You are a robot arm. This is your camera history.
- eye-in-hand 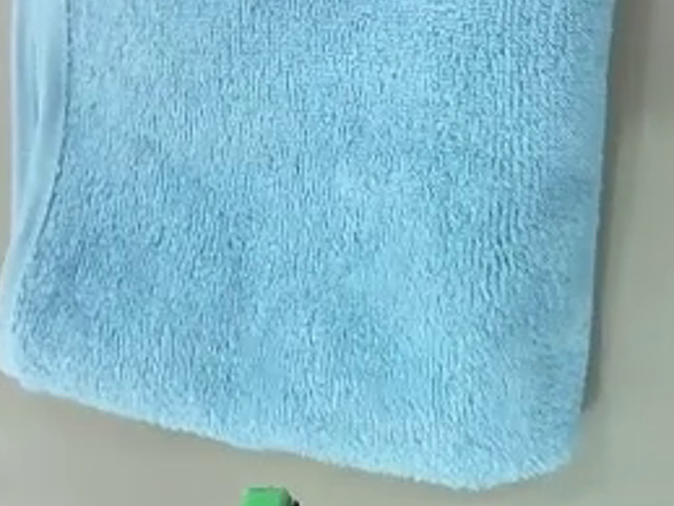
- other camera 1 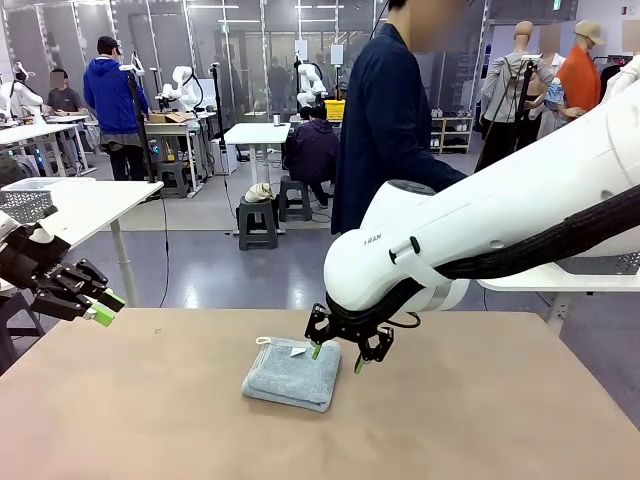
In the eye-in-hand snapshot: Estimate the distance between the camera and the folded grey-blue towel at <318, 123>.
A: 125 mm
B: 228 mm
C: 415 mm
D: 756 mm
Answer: B
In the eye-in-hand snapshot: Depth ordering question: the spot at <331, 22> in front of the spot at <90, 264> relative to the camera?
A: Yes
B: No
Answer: A
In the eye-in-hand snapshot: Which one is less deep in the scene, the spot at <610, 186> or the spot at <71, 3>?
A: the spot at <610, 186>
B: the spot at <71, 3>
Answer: A
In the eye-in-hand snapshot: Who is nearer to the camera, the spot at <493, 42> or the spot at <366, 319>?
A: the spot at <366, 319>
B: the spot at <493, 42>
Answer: B
